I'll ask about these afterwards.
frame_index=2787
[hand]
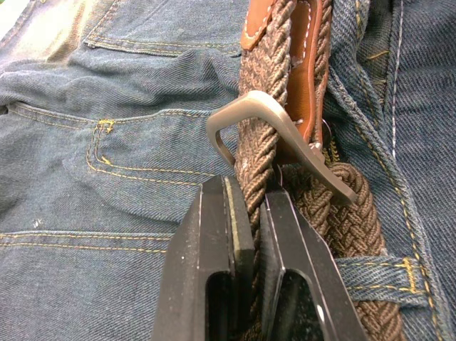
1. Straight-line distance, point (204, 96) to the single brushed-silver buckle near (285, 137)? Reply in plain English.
The single brushed-silver buckle near (285, 137) lies at a distance from point (204, 96) of about 89 mm.
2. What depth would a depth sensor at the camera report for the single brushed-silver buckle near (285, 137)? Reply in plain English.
The camera is separated from the single brushed-silver buckle near (285, 137) by 75 mm.
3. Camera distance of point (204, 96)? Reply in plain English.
The camera depth at point (204, 96) is 153 mm.
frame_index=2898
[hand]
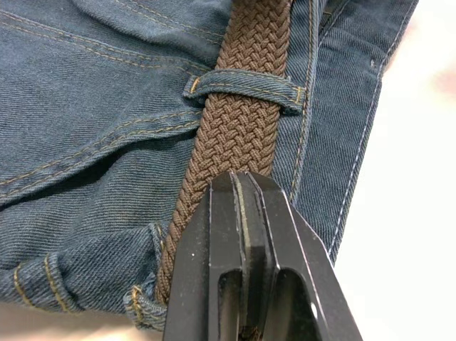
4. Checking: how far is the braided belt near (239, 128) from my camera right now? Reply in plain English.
Relative to the camera, the braided belt near (239, 128) sits at a depth of 103 mm.
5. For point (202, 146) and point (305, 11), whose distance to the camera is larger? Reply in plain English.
Looking at point (202, 146) and point (305, 11), the one further back is point (305, 11).
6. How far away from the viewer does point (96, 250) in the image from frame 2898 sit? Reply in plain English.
Along the camera's viewing axis, point (96, 250) in the image from frame 2898 is 81 mm out.
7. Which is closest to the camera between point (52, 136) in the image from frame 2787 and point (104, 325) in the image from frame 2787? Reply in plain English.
Between point (52, 136) in the image from frame 2787 and point (104, 325) in the image from frame 2787, the lens is nearest to point (104, 325) in the image from frame 2787.
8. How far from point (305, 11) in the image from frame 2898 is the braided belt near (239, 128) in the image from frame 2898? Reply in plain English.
The vector from the braided belt near (239, 128) in the image from frame 2898 to point (305, 11) in the image from frame 2898 has a length of 72 mm.
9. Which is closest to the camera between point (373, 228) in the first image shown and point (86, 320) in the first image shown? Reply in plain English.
Looking at point (373, 228) in the first image shown and point (86, 320) in the first image shown, the camera sits closer to point (373, 228) in the first image shown.
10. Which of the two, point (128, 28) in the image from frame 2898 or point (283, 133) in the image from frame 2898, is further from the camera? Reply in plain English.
Of the two, point (128, 28) in the image from frame 2898 and point (283, 133) in the image from frame 2898, the farther is point (128, 28) in the image from frame 2898.
